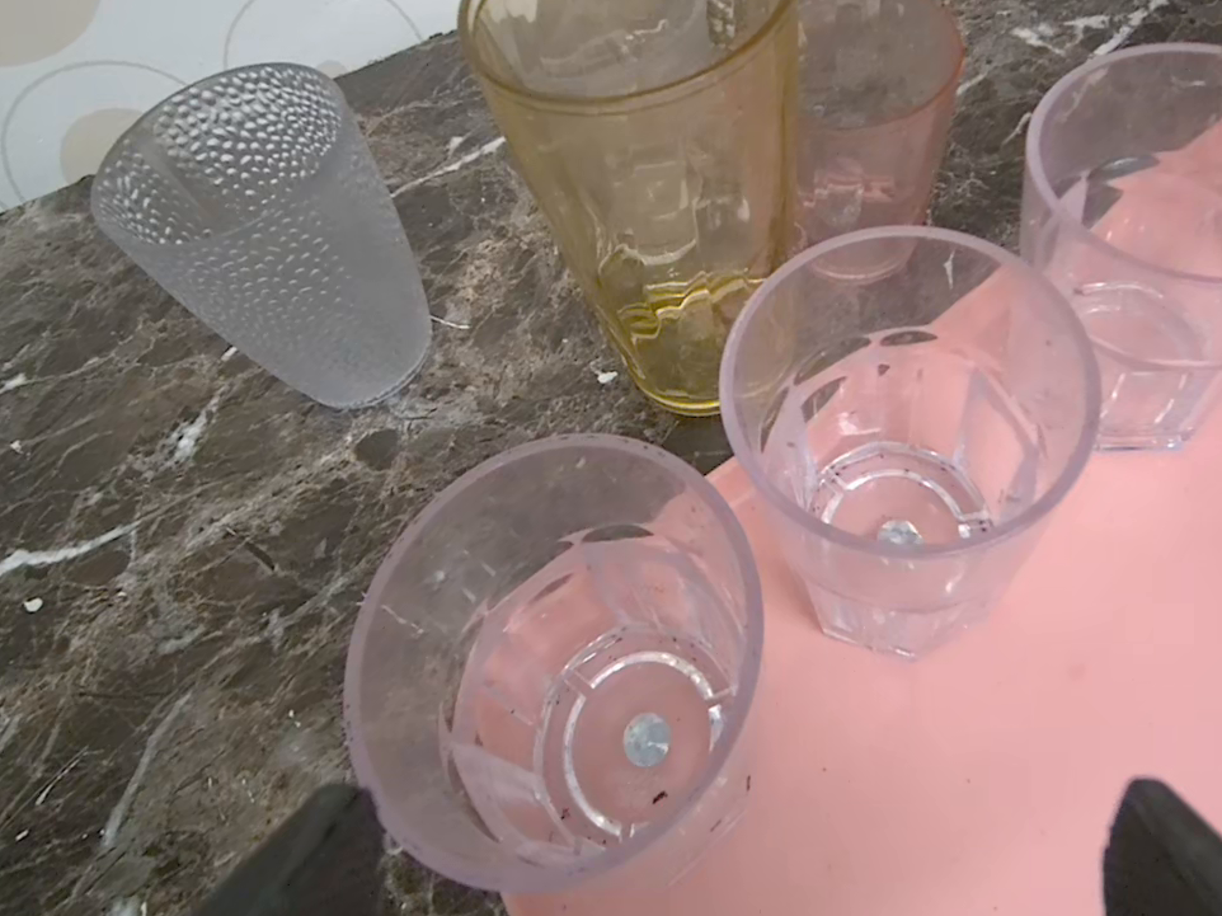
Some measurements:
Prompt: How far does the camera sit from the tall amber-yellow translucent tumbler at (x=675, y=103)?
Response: 7.3 inches

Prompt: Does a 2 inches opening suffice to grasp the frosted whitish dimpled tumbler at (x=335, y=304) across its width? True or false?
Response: false

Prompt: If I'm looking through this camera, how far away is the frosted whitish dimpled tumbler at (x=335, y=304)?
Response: 11.0 inches

